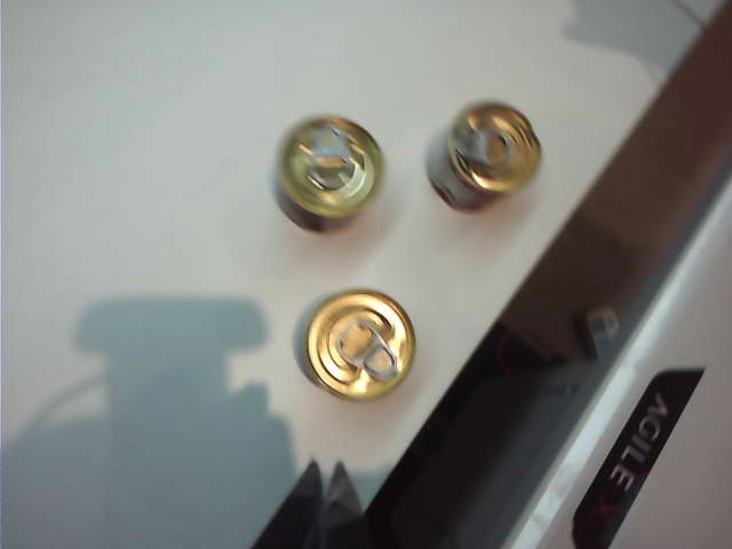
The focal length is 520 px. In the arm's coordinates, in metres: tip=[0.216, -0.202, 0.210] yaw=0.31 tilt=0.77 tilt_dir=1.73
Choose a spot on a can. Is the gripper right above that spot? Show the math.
Can: pixel (332, 162)
Where the gripper would land: (305, 434)
Gap right in the picture ≈ 0.004 m
Gap up in the picture ≈ 0.132 m
Picture right, in the arm's axes = (cos(yaw), sin(yaw)) = (cos(0.31), sin(0.31)) = (0.952, 0.305)
Picture up, in the arm's axes = (-sin(yaw), cos(yaw)) = (-0.305, 0.952)
Move = gap right · picture right + gap up · picture up = 0.004 · (0.952, 0.305) + 0.132 · (-0.305, 0.952) = (-0.036, 0.127) m
Target = tip + move = (0.216, -0.202) + (-0.036, 0.127) = (0.180, -0.075) m
Distance to move = √((-0.036)² + 0.127²) = 0.132 m
Lined up (within 0.02 m)? 0.132 ≥ 0.02, so no
